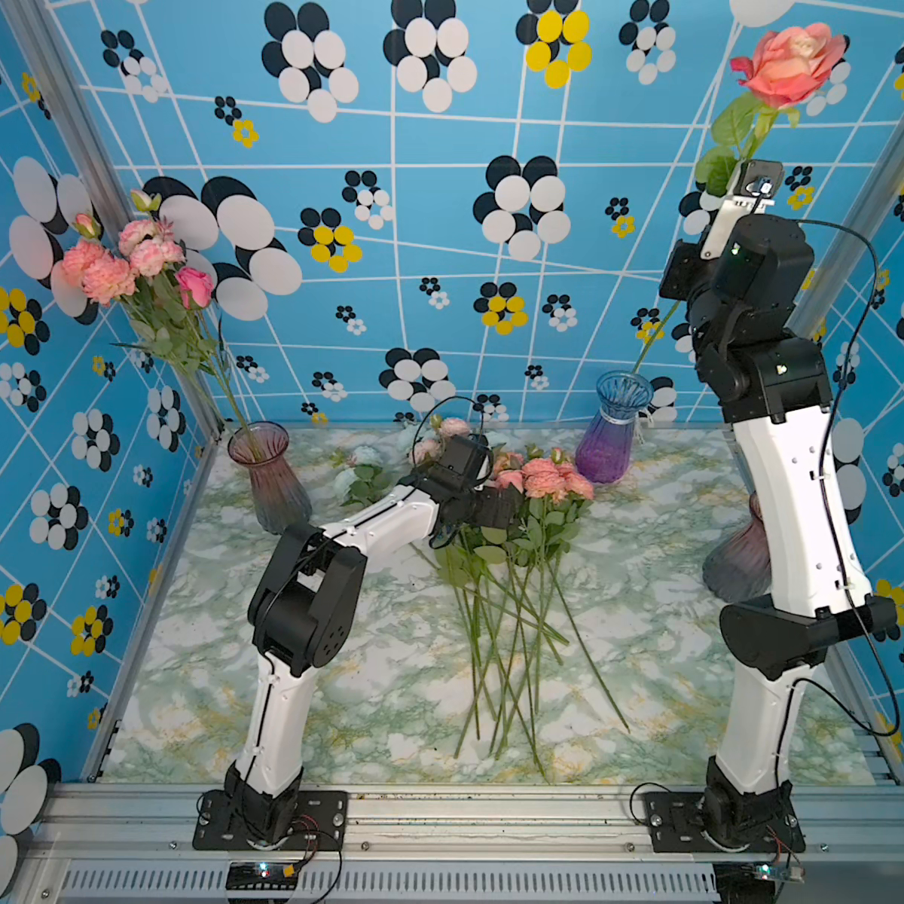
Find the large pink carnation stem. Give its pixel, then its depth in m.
(97, 274), 0.745 m
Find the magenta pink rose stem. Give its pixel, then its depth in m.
(194, 285), 0.798 m
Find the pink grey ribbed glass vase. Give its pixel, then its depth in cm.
(283, 508), 99.2 cm
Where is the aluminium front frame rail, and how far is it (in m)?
(120, 844), 0.746 m
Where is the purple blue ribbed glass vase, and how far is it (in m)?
(607, 436), 1.035 m
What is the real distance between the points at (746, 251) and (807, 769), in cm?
74.1
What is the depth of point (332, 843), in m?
0.732
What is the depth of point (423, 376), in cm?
117.7
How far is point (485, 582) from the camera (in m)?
0.971
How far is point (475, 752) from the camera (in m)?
0.815
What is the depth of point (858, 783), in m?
0.789
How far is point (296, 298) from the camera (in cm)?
102.7
